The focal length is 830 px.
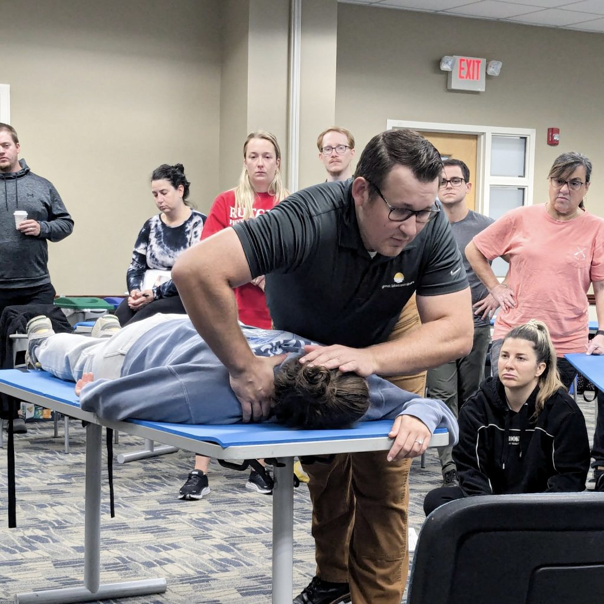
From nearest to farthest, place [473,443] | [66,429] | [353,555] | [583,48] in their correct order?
[353,555]
[473,443]
[66,429]
[583,48]

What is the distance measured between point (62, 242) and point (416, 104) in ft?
10.1

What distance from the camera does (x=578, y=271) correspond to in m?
3.16

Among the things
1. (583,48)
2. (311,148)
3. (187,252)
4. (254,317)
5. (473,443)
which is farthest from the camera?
(583,48)

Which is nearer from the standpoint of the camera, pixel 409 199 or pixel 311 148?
pixel 409 199

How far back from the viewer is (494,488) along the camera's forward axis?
245 centimetres

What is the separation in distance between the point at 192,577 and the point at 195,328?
3.87 ft

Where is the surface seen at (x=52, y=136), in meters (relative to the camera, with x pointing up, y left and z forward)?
(1.15, 1.73, 5.80)

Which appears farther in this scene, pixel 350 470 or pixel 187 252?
pixel 350 470

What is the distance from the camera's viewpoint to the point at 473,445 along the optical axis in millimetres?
2451

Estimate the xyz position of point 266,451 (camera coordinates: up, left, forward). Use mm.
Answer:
(-241, 57, 1340)

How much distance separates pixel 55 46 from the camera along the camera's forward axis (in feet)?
18.9

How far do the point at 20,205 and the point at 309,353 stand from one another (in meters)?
3.20

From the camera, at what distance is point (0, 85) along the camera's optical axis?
5.57 metres

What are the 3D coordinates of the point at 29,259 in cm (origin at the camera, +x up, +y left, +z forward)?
(22, 142, 434)

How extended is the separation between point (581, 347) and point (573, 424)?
0.85 m

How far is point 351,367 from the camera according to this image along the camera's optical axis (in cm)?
156

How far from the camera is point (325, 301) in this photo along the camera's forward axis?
171cm

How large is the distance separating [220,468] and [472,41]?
469 centimetres

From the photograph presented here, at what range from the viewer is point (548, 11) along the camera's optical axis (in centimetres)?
671

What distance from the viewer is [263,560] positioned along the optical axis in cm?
261

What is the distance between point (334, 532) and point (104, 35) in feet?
15.6
